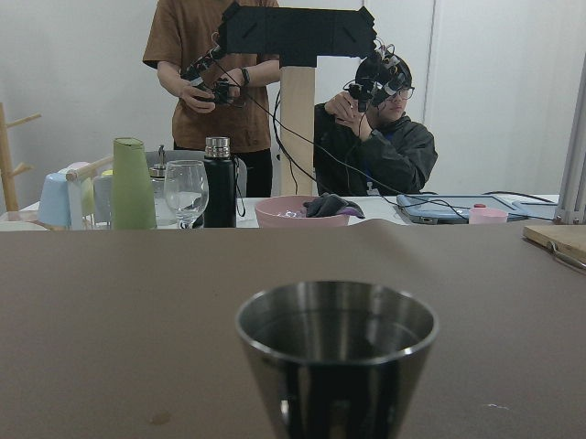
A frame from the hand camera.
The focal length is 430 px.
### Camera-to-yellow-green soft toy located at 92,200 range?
Not in frame

### Is the gap between the camera and the pink bowl located at 299,209 smaller than 60 cm?
Nope

